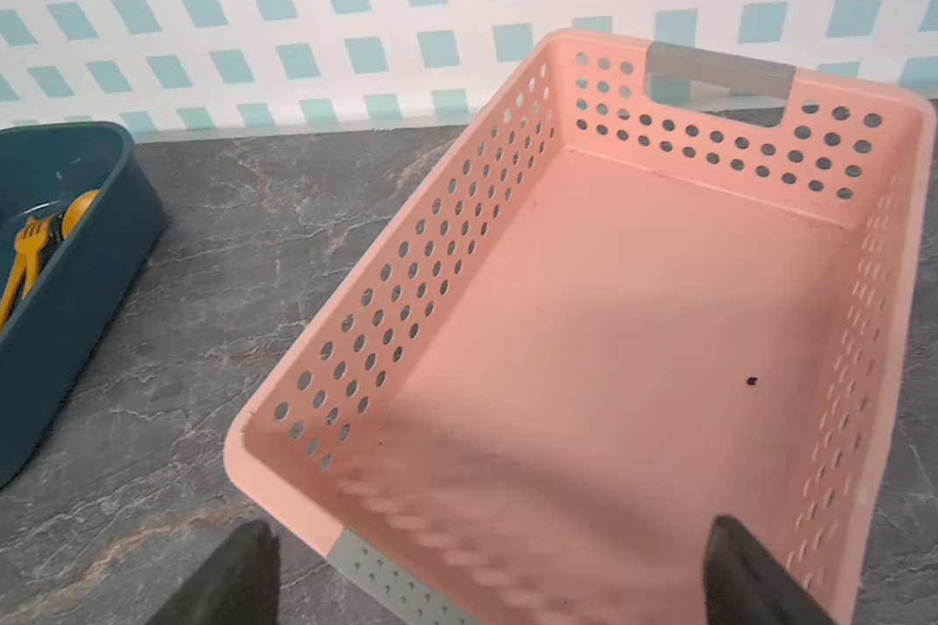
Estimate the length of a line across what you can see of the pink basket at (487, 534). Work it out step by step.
Physical size ≈ 21.9 cm
Edges: (429, 175), (870, 522)
Size in pixels = sqrt((870 - 429)^2 + (522 - 175)^2) = 561 px
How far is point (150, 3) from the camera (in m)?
0.47
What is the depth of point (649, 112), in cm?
36.8
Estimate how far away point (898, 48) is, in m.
0.42
